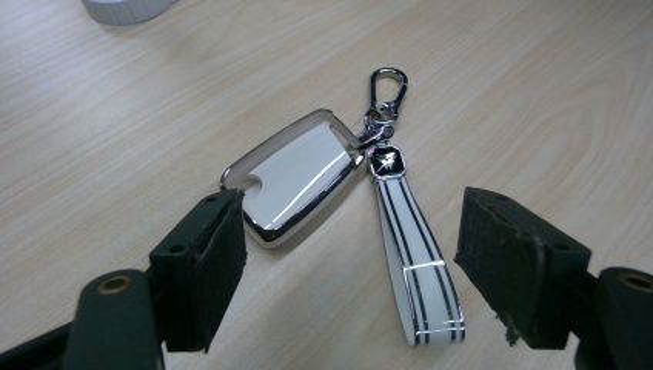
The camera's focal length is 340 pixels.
Do you think the spot at pixel column 407, row 70 or the spot at pixel column 444, row 287 is closer to the camera? -> the spot at pixel column 444, row 287
For this image, determine the depth of the spot at pixel column 467, row 228. (in centimetres) A rough figure will do. -> 9 cm
Estimate the distance from the camera to the spot at pixel column 458, row 43. (in centimetres) A rough figure will do. -> 22 cm
Measured from the camera, is the spot at pixel column 184, row 159 farther than the spot at pixel column 401, row 225? -> yes
Estimate depth: the spot at pixel column 387, row 315. (in centimetres) A rough figure will do. -> 13 cm
What is the true 3D distance from the spot at pixel column 184, row 159 to the spot at pixel column 387, row 315 in centimetres? A rough figure will do. -> 12 cm
